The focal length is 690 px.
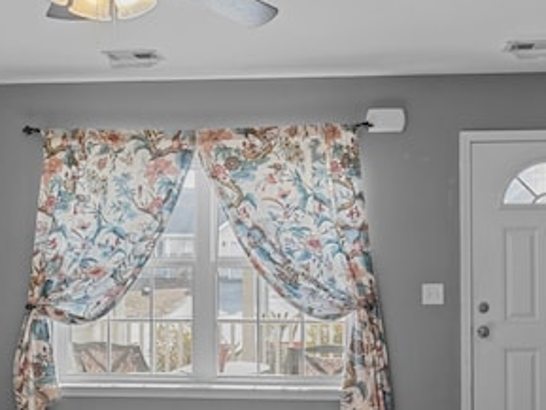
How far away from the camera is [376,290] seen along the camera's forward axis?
4.00 meters

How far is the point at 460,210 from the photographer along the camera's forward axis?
3984 mm

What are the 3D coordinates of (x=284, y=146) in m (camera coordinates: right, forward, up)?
(0.07, 4.13, 0.34)

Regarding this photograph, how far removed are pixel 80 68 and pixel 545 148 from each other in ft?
8.84

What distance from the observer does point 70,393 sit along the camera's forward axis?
4215mm

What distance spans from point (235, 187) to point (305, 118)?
0.58 meters

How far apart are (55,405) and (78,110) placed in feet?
5.90

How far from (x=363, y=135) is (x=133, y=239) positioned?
150 centimetres

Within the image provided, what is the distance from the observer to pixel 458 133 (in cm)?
404

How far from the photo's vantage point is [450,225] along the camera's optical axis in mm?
3991

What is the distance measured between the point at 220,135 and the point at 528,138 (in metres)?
1.79

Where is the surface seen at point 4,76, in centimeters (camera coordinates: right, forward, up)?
(-156, 431, 74)

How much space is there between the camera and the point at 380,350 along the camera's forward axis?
391cm

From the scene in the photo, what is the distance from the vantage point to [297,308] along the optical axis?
4094mm

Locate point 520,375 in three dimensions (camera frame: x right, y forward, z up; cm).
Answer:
(144, 386, -98)

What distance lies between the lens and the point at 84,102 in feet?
14.4

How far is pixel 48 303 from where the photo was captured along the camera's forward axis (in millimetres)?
4210

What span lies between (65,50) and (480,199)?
240 cm
